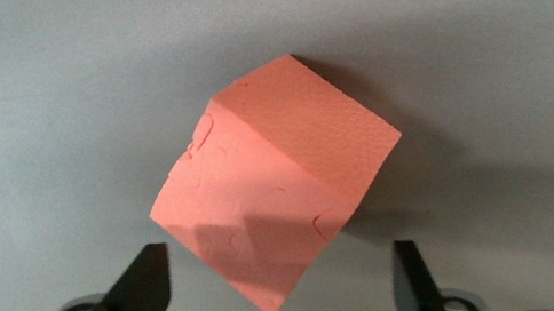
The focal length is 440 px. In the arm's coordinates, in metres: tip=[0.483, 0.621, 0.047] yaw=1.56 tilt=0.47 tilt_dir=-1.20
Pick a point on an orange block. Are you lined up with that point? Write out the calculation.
Orange block: pixel (285, 172)
Spot straight below the gripper: (281, 255)
Offset right in the image ≈ 0.008 m
Offset up in the image ≈ 0.040 m
Image right, in the arm's axes = (cos(yaw), sin(yaw)) = (cos(1.56), sin(1.56)) = (0.011, 1.000)
Image up, in the arm's axes = (-sin(yaw), cos(yaw)) = (-1.000, 0.011)
Move = offset right · image right + offset up · image up = 0.008 · (0.011, 1.000) + 0.040 · (-1.000, 0.011) = (-0.040, 0.008) m
Goal = tip + move = (0.483, 0.621) + (-0.040, 0.008) = (0.443, 0.629) m
Distance to move = √((-0.040)² + 0.008²) = 0.041 m
Lined up (within 0.02 m)? 0.041 ≥ 0.02, so no
